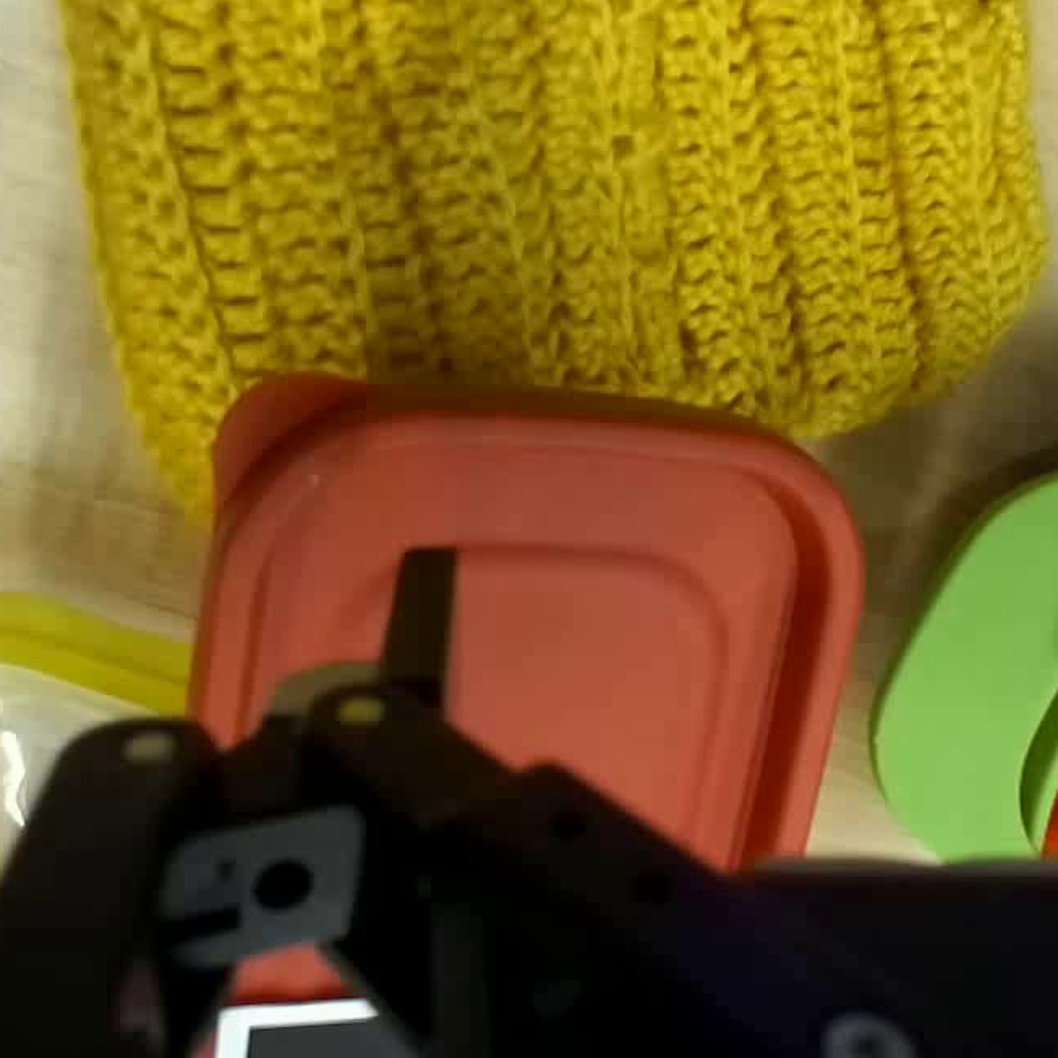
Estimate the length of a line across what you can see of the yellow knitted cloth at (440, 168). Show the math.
Actual size ≈ 19.4 cm
Edge pixels: (92, 207), (1026, 104)
Apparent size = √((1026 - 92)² + (207 - 104)²) = 940 px
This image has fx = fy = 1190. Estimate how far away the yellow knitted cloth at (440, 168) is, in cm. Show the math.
Depth = focal length · actual size / apparent size = 1190 · 19.4 / 940 = 24.6 cm
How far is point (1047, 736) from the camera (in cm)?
26.2
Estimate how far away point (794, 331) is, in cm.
27.0
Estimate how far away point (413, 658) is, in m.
0.127
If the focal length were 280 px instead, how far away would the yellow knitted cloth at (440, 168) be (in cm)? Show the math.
Depth = focal length · actual size / apparent size = 280 · 19.4 / 940 = 5.8 cm
